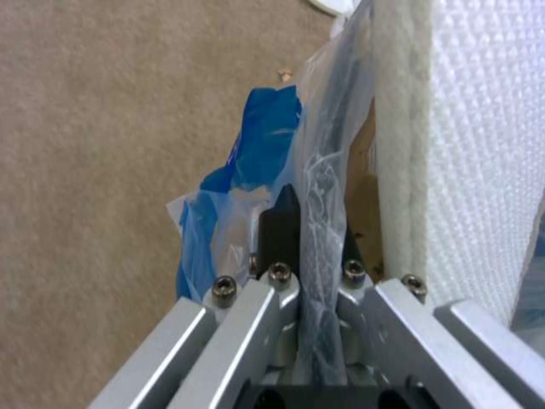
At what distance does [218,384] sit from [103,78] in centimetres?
50.9

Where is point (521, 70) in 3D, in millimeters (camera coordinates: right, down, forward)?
(99, -41, 108)

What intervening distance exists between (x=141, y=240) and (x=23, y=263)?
0.464 feet

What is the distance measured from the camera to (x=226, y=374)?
6.5 centimetres

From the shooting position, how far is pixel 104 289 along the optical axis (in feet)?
1.225

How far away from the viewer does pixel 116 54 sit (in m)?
0.474

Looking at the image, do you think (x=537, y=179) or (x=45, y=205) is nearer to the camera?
(x=537, y=179)

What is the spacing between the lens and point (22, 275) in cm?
35.2

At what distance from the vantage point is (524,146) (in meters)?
0.122

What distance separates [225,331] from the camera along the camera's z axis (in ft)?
0.247

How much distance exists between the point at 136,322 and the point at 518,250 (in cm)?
40.0

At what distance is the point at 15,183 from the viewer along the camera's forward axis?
1.208 feet

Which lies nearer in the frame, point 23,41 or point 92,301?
point 92,301

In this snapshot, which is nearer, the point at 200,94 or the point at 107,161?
the point at 107,161

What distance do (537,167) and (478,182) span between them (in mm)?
39

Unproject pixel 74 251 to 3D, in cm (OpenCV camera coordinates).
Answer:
(-26.7, 4.5, 36.9)

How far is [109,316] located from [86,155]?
0.587 feet

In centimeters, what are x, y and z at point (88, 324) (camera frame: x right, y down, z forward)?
(-23.9, 11.6, 35.8)

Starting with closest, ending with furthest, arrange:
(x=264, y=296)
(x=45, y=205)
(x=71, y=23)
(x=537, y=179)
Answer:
(x=264, y=296)
(x=537, y=179)
(x=45, y=205)
(x=71, y=23)

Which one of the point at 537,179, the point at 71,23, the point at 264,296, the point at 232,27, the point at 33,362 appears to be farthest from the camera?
the point at 232,27

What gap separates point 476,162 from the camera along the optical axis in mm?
114

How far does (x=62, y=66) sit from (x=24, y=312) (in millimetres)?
288

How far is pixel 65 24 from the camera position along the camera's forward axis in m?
0.468
